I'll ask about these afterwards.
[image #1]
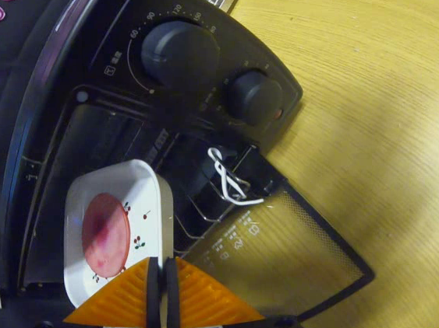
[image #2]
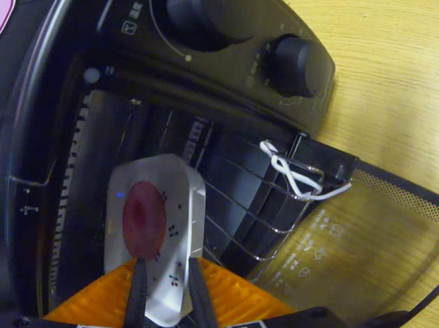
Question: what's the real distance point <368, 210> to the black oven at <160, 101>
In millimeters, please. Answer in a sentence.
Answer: The vector from point <368, 210> to the black oven at <160, 101> has a length of 165 millimeters.

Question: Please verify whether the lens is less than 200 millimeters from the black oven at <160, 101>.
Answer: Yep.

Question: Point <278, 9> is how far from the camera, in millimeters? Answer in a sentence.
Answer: In this image, the depth of point <278, 9> is roughly 103 millimeters.

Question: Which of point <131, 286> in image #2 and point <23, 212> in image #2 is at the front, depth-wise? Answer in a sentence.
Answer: Looking at point <131, 286> in image #2 and point <23, 212> in image #2, the camera sits closer to point <23, 212> in image #2.

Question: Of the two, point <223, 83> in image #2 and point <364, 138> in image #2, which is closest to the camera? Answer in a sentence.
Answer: Of point <223, 83> in image #2 and point <364, 138> in image #2, nearest the camera position is point <223, 83> in image #2.

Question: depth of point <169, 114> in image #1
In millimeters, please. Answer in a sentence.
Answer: Measured from the camera, point <169, 114> in image #1 is 134 millimeters away.

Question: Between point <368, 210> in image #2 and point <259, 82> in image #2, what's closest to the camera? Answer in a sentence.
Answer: Of point <368, 210> in image #2 and point <259, 82> in image #2, the lower depth value goes to point <259, 82> in image #2.

